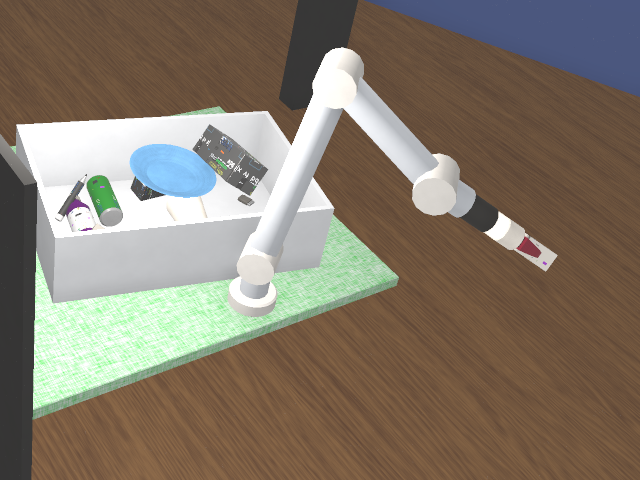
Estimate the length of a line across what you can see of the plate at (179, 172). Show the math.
True size ≈ 19.1 cm
Endpoints: (131, 157), (214, 184)
Apparent size = √((214 − 131)² + (184 − 157)²) = 87 px
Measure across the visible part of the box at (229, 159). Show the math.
True size ≈ 7.7 cm
Endpoints: (218, 173), (240, 146)
Apparent size = √((240 − 218)² + (173 − 146)²) = 35 px
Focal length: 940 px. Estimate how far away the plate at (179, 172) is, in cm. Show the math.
Distance from the camera = focal length × true size / apparent size = 940 × 19.1 / 87 = 206.4 cm
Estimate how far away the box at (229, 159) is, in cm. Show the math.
Distance from the camera = focal length × true size / apparent size = 940 × 7.7 / 35 = 206.8 cm
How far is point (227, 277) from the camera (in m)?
2.060
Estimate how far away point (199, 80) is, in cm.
448.1
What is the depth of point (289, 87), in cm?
439.6
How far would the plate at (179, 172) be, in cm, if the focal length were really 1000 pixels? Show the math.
Distance from the camera = focal length × true size / apparent size = 1000 × 19.1 / 87 = 219.5 cm
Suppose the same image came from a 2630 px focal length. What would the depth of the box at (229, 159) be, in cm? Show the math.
Distance from the camera = focal length × true size / apparent size = 2630 × 7.7 / 35 = 578.6 cm
